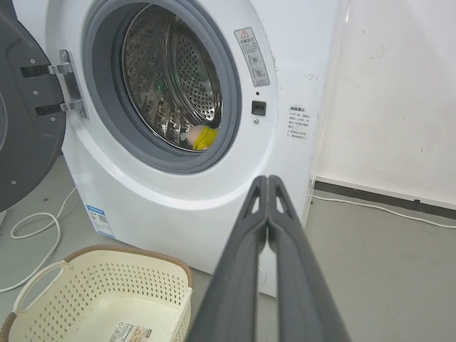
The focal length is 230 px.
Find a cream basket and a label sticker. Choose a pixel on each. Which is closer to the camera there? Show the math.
Cream basket: at (116, 297), depth ≈ 56.9 cm
Label sticker: at (245, 36), depth ≈ 32.7 cm
Compare the depths: 32.7 < 56.9
Answer: label sticker
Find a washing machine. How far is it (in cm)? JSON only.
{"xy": [97, 76], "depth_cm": 46.1}
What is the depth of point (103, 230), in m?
0.694
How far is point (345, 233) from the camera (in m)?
0.794
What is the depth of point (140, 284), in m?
0.558
